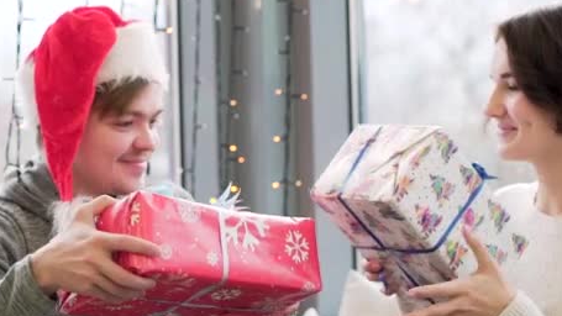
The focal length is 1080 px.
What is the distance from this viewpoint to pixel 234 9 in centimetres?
384

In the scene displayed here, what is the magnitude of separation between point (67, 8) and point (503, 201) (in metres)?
1.70

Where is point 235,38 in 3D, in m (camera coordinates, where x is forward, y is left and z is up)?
(3.83, 0.16, 0.42)

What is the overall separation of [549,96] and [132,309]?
810mm

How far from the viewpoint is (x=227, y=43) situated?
3820 millimetres

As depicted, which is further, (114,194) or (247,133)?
(247,133)

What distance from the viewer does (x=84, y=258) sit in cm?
157

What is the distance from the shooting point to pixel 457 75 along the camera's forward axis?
11.3 feet

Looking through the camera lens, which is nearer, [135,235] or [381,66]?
[135,235]

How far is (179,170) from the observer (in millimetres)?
3708

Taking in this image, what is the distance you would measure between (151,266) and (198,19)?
7.69 ft

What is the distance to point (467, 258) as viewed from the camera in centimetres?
168

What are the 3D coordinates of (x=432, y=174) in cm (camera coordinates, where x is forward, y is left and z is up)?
(161, -23, -2)

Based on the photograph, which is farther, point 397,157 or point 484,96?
point 484,96

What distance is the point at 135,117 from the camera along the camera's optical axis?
2057mm

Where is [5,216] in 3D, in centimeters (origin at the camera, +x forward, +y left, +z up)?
(205, 52, -11)

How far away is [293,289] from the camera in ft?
5.45

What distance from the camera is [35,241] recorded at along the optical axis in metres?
2.05

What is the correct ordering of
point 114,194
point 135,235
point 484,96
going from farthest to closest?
point 484,96
point 114,194
point 135,235

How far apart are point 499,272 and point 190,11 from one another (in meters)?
2.27

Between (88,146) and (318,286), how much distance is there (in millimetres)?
594

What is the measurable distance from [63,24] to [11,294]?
638 mm

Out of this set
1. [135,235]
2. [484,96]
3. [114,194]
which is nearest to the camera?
[135,235]
